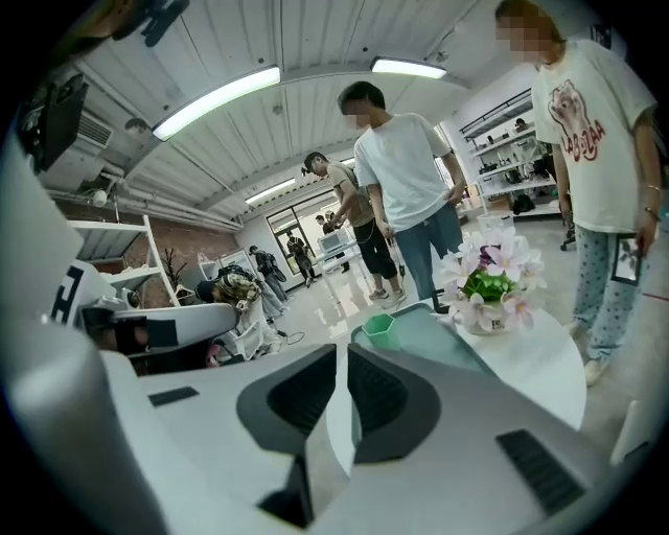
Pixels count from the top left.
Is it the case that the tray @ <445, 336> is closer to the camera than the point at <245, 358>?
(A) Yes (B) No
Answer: (A) Yes
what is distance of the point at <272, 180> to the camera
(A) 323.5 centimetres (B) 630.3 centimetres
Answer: (A) 323.5 centimetres
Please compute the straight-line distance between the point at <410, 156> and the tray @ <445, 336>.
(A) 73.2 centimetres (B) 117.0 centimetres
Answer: (A) 73.2 centimetres
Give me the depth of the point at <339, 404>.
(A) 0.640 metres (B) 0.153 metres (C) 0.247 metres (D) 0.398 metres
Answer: (C) 0.247 metres
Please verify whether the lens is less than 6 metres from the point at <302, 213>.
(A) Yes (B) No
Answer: (A) Yes
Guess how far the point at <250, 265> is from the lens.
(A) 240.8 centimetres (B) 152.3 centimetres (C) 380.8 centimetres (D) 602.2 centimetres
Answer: (A) 240.8 centimetres
